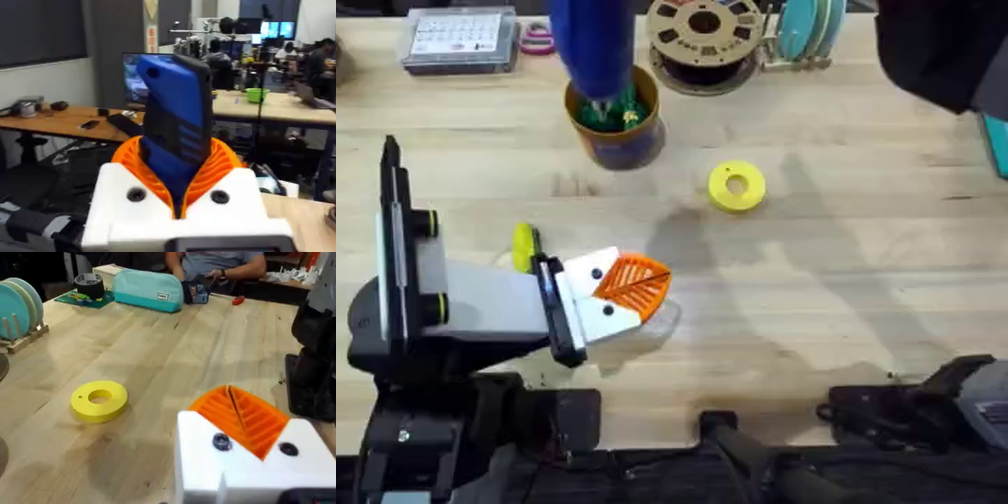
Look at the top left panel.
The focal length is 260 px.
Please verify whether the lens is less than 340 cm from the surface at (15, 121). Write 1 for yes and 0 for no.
1
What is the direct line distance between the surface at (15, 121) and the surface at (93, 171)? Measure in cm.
Approx. 110.2 cm.
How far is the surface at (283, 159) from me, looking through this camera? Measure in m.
Approx. 2.227 m.
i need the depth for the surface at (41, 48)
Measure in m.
Approx. 2.368 m.
